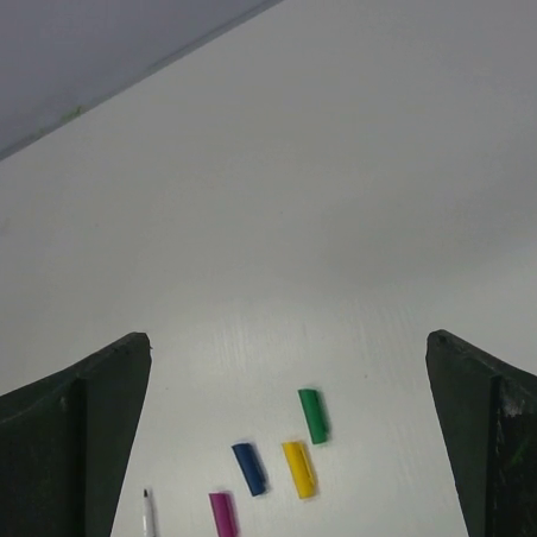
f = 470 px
> If detections are sorted by top-left-origin y in descending order, which comes first, the pen @ (149, 522) or the green cap @ (310, 397)?
The pen.
> Someone behind the camera is looking at the green cap @ (310, 397). Which way should they turn their head to see the purple cap @ (223, 510), left or right?
Left.
> A point further along the ray from the purple cap @ (223, 510) past the green cap @ (310, 397) lies on which side of the green cap @ (310, 397), right or left?
Right.
> After a quarter turn to the left, which edge would the pen @ (149, 522) be closer to, the top or bottom?
Bottom.
> If paint floods the photo upward from the bottom, does the purple cap @ (223, 510) stay clear of it longer than the green cap @ (310, 397)?
No.
